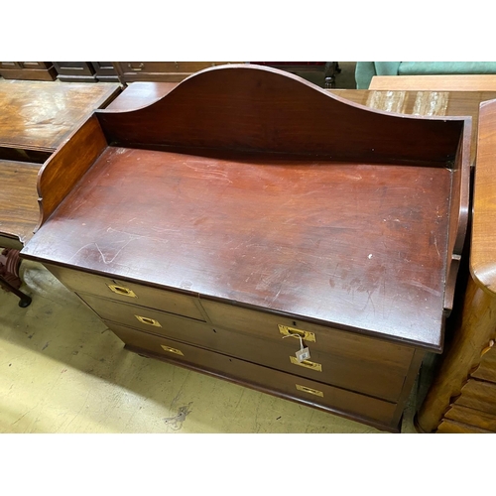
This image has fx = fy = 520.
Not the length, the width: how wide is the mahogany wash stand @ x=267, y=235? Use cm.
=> 108.2
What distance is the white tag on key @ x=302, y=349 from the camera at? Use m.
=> 1.269
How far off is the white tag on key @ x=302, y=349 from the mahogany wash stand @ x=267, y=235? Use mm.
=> 290
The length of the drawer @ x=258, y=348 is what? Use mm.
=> 927
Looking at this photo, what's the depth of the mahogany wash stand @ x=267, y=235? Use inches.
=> 50.4
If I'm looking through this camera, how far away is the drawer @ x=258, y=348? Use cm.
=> 144.9
